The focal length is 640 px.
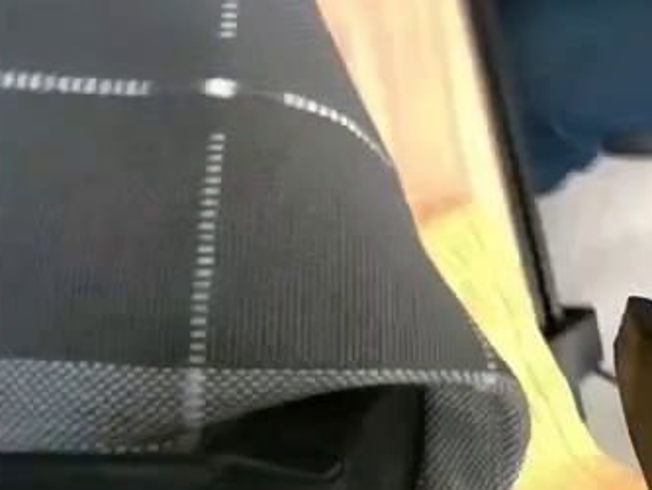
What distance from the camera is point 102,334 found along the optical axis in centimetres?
8.1

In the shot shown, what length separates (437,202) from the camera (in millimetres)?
238

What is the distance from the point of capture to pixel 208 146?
9.0 centimetres

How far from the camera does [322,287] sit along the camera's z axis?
8.1 centimetres

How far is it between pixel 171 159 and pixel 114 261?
0.015 meters

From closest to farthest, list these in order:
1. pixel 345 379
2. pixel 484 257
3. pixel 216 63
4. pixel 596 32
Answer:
pixel 345 379, pixel 216 63, pixel 484 257, pixel 596 32

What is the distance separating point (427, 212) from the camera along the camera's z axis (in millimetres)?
235

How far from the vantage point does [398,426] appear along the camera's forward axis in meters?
0.076

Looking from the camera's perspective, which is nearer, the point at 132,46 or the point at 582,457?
the point at 132,46

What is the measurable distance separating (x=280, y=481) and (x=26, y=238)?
0.190ft

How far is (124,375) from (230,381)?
12 mm

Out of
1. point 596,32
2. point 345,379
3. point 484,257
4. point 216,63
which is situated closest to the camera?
point 345,379

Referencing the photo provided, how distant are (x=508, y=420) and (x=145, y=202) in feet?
0.184

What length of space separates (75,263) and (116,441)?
0.074 ft

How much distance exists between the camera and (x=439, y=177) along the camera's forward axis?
0.788 feet

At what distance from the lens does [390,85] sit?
23.3 cm

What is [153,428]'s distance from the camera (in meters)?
0.076

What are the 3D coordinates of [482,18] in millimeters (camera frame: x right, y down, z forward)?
(67, -97, 260)

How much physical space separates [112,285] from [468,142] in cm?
19.0

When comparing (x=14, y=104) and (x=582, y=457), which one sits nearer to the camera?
(x=14, y=104)

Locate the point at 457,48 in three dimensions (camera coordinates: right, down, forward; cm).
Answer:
(5.3, -8.0, 24.9)

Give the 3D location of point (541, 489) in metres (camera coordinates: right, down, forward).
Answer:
(0.090, 0.102, 0.256)

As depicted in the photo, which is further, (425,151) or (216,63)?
(425,151)
